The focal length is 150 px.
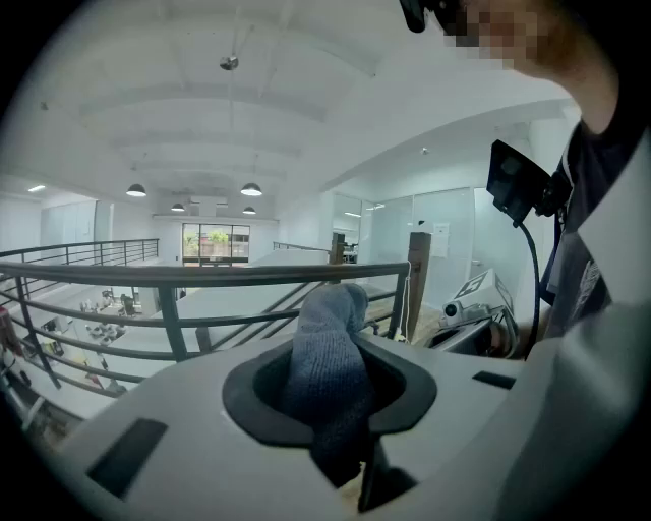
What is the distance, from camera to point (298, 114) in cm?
230.0

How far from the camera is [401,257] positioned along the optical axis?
11.061 feet

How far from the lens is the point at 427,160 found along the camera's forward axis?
2.381 metres

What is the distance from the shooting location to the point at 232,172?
417.8cm

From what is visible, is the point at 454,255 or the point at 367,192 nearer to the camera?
the point at 454,255

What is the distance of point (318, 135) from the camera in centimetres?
273.5

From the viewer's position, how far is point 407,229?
3255 mm

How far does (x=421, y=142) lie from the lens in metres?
1.118

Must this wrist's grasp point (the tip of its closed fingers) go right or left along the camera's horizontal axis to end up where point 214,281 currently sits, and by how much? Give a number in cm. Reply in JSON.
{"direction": "left", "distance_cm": 45.8}

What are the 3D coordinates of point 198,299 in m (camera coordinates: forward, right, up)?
(1.681, -1.694, -0.567)

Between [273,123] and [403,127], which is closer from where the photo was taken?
[403,127]

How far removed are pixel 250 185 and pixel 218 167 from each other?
6.223ft

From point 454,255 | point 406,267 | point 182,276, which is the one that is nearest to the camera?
point 182,276

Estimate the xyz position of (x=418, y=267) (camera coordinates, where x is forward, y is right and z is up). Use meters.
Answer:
(1.203, 0.794, -0.084)

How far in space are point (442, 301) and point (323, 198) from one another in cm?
332.1

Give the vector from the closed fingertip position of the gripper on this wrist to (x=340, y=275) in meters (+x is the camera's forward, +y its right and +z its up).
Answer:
(0.726, 0.071, -0.045)

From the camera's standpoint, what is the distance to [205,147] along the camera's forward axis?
280.0 centimetres

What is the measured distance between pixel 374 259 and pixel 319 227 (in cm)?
177.6

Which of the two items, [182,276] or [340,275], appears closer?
[182,276]

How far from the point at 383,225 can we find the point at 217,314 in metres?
4.001

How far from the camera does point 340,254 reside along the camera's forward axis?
8.014 ft

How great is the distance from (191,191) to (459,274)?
8.641 meters

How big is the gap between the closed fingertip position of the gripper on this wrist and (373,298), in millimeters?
978

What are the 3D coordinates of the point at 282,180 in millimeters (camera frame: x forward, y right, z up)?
(4870, -1490, 2637)

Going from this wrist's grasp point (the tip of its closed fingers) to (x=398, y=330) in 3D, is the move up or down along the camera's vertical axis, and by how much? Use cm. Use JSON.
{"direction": "down", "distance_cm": 54.8}

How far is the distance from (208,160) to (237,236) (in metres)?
3.804

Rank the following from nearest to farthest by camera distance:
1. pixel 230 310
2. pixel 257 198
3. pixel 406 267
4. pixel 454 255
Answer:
pixel 406 267, pixel 230 310, pixel 454 255, pixel 257 198
